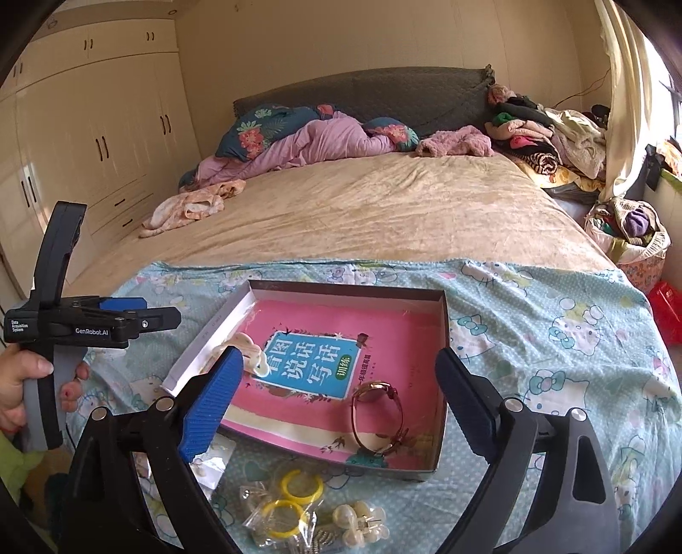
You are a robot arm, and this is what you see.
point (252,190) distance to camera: 109.1 cm
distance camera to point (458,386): 8.8 cm
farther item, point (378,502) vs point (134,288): point (134,288)
